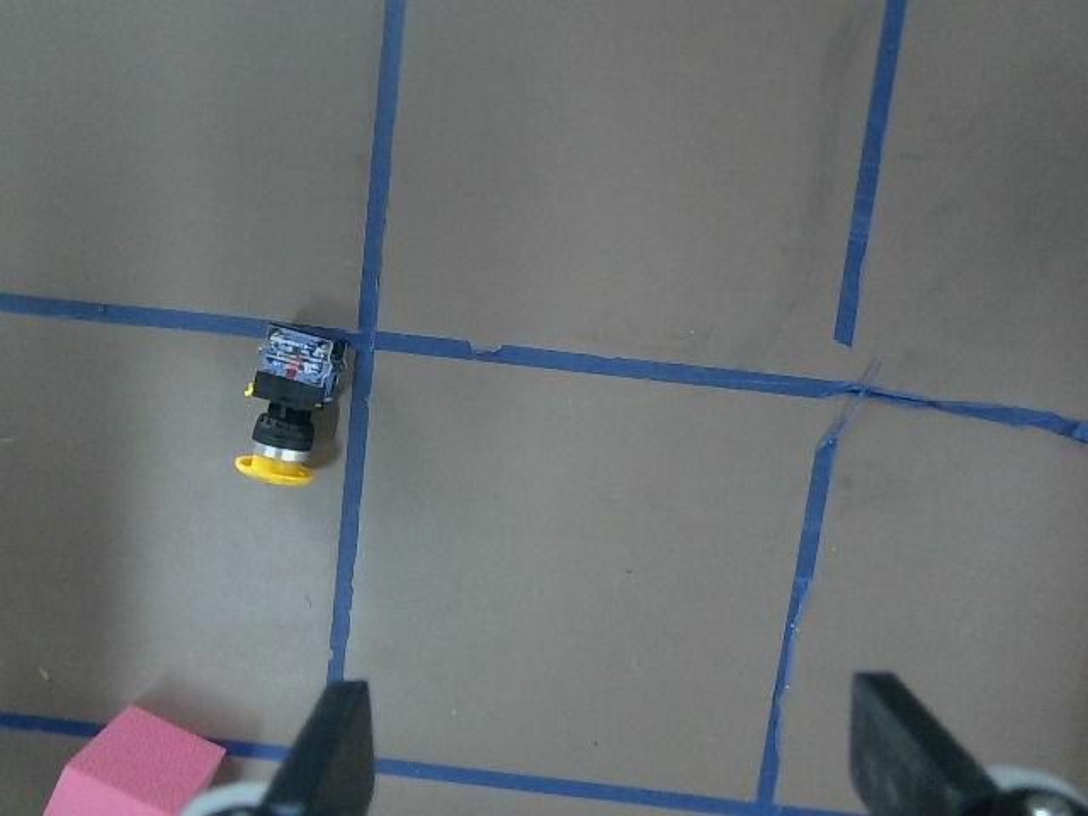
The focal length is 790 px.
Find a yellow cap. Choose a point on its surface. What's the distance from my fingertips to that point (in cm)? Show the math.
Where the fingertips would meet: at (605, 695), depth: about 16.0 cm
Yellow cap: at (293, 475), depth: about 39.3 cm
Forward = object depth - fingertip depth = 39.3 - 16.0 = 23.3 cm
Right of the fingertips: about -13.8 cm
Down from the fingertips: about -2.6 cm
Straight-line distance = sqrt(forward^2 + right^2 + down^2) = sqrt(23.3^2 + (-13.8)^2 + (-2.6)^2) = 27.2 cm
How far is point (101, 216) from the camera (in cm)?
40.4
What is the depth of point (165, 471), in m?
0.42
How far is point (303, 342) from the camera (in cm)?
38.0
